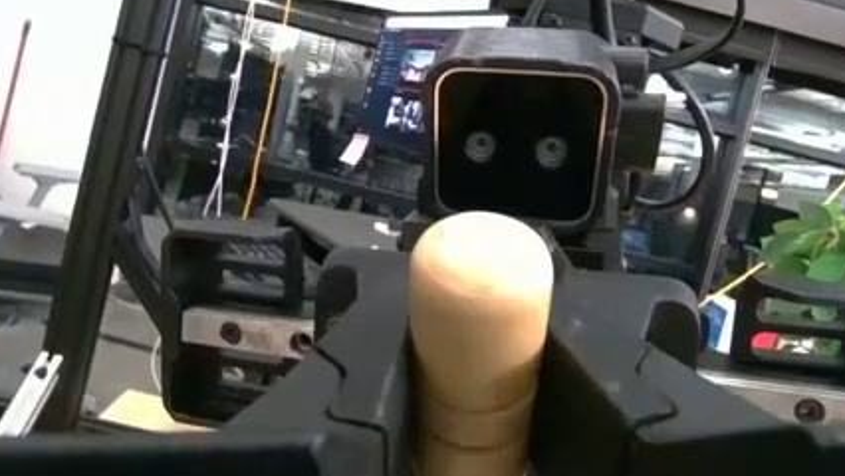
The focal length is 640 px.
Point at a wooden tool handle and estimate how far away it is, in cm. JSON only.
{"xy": [482, 270], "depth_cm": 7.1}
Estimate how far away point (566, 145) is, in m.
0.167
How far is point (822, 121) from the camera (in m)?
3.653
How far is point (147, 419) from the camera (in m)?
0.698
